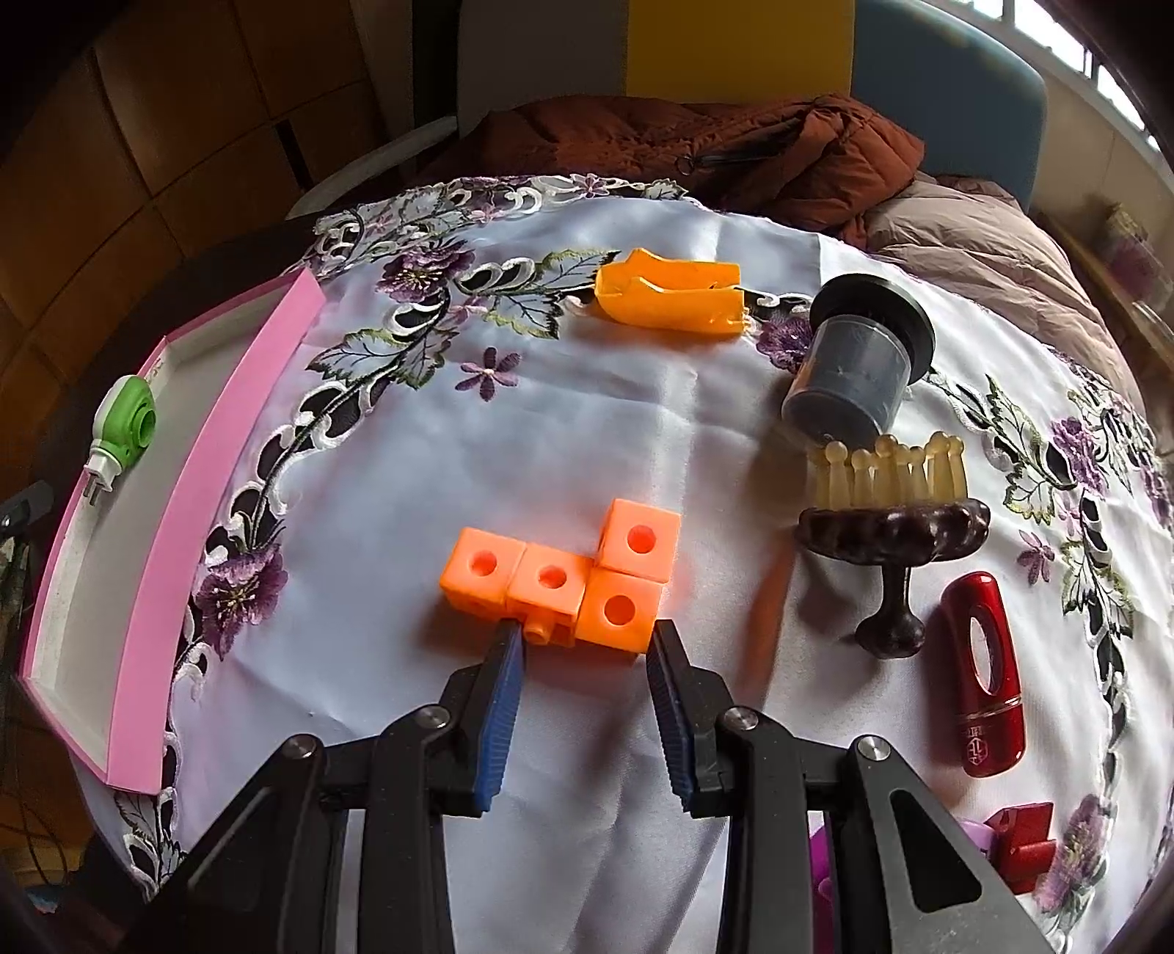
**Measure the width of the orange linked-cube block at (637, 541) from the image. I need it in millimeters.**
roughly 20 millimetres

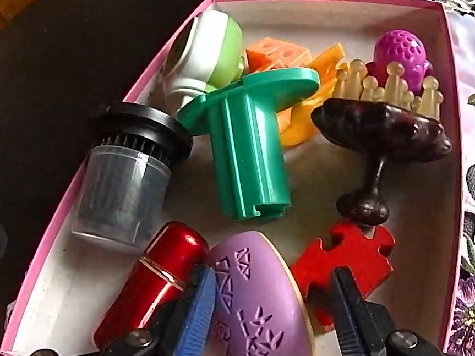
**Measure the width of the black lid at (136, 126) from the image. I need it in millimeters.**
roughly 21 millimetres

